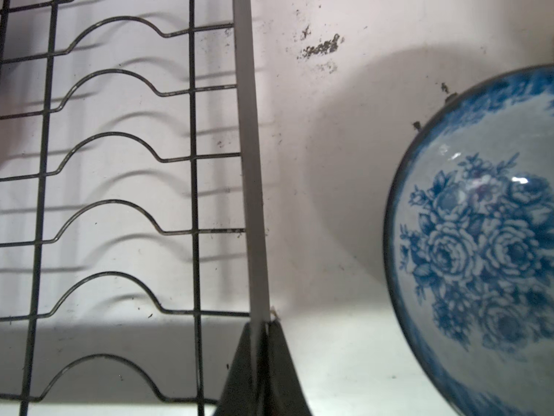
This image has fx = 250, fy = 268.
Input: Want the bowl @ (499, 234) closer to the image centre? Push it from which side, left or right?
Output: Right
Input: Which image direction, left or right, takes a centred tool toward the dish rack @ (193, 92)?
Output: Left
